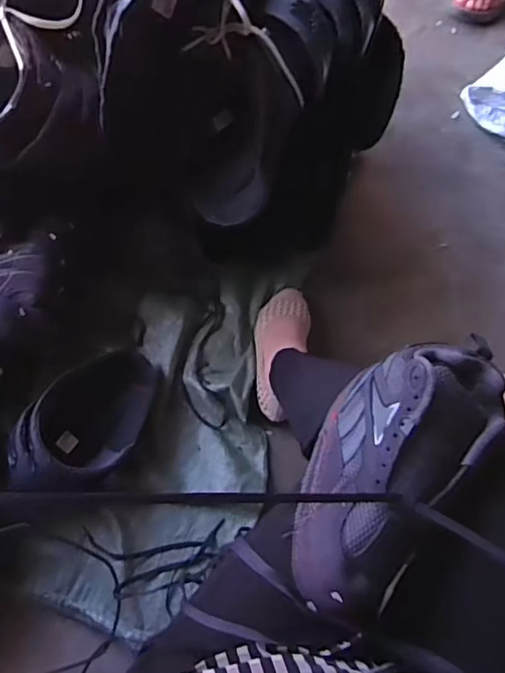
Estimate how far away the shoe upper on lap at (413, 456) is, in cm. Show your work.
Edges: (475, 335), (302, 597)
Actual size: about 26.5 cm
Size in pixels = sqrt((475 - 302)^2 + (597 - 335)^2) = 314 px
Focal length: about 540 px
Distance = focal length * actual size / size in pixels = 540 * 26.5 / 314 = 45.6 cm
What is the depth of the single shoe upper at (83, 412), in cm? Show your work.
Edges: (10, 489), (144, 355)
Actual size: about 29.2 cm
Size in pixels = sqrt((144 - 10)^2 + (489 - 355)^2) = 190 px
Distance = focal length * actual size / size in pixels = 540 * 29.2 / 190 = 83.0 cm
